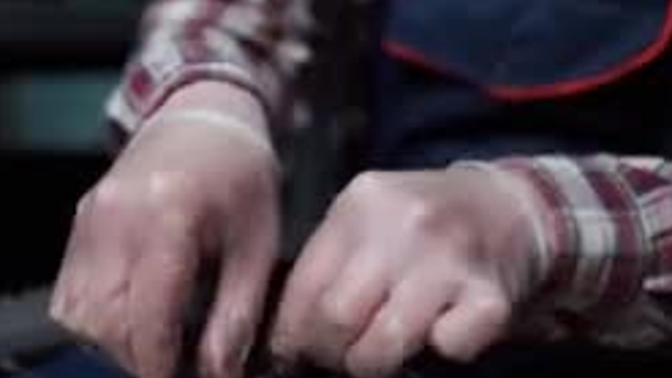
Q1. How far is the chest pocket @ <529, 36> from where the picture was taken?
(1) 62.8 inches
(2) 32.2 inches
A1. 2

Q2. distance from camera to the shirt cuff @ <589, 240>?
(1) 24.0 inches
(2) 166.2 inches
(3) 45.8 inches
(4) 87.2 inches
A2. 1

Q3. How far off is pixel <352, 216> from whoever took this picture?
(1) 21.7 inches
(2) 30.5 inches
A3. 1

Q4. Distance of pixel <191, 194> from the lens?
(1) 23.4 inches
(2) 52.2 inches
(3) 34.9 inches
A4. 1

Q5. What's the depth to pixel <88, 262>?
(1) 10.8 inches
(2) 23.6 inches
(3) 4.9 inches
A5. 2

